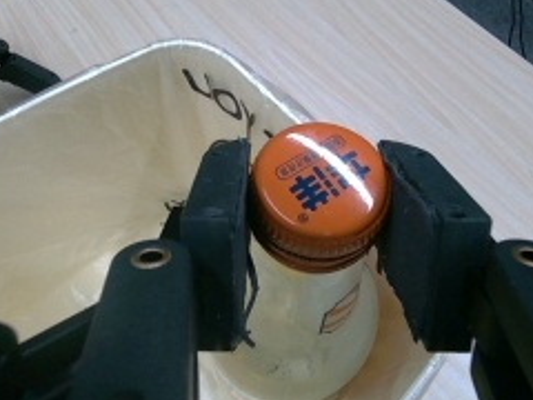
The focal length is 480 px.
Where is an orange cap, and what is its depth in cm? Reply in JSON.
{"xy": [320, 187], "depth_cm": 8.9}
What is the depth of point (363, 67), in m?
0.40
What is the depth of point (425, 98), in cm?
38.5
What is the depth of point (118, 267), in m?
0.07
